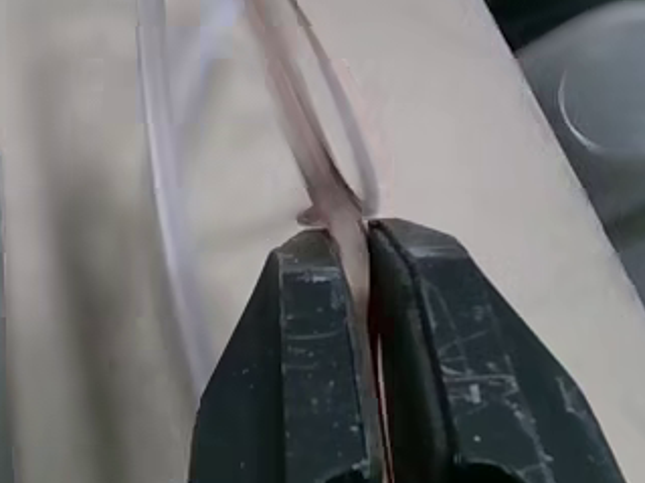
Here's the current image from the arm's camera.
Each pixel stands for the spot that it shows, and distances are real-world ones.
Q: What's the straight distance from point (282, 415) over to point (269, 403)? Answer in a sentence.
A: They're about 0.3 cm apart.
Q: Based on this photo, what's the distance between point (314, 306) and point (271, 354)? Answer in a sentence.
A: My estimate is 0.7 cm.
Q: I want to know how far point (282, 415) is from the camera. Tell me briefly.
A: About 6.6 cm.
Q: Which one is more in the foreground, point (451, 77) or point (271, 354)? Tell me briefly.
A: Point (271, 354), it seems.
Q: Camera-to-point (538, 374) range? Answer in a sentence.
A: Point (538, 374) sits about 7.1 cm away.
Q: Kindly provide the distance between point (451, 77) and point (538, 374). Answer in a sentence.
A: It's about 9.6 cm.
